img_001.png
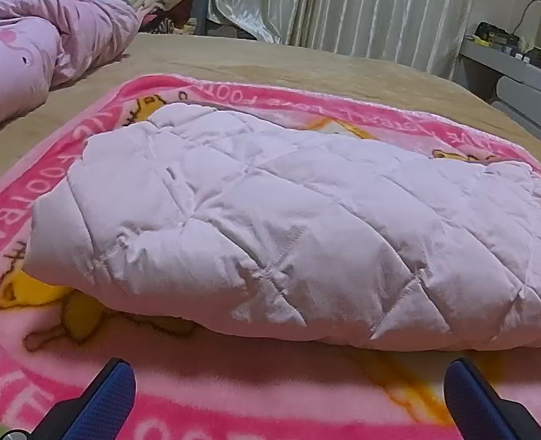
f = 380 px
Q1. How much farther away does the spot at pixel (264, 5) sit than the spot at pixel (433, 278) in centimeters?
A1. 218.4 centimetres.

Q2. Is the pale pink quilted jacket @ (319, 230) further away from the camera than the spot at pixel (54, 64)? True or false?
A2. False.

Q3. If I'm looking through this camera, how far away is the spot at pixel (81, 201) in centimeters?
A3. 22.2 centimetres.

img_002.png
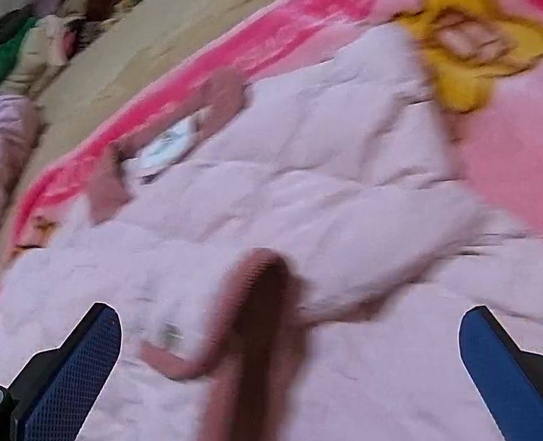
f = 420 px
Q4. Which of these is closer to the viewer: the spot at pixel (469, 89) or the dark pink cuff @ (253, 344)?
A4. The dark pink cuff @ (253, 344).

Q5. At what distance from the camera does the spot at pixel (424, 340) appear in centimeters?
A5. 18.3 centimetres.

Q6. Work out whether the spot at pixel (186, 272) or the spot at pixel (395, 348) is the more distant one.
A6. The spot at pixel (186, 272).

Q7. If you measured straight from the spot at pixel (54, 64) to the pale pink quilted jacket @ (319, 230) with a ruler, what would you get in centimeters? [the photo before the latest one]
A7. 88.4 centimetres.

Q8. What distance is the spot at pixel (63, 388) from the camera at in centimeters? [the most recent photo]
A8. 8.1 centimetres.

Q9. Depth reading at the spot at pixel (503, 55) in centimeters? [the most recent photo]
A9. 27.4 centimetres.

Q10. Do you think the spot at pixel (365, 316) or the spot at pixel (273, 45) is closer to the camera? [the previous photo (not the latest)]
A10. The spot at pixel (365, 316).

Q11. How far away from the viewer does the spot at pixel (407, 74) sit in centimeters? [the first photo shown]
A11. 152.1 centimetres.

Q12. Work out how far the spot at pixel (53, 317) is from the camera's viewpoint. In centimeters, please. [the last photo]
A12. 31.4 centimetres.

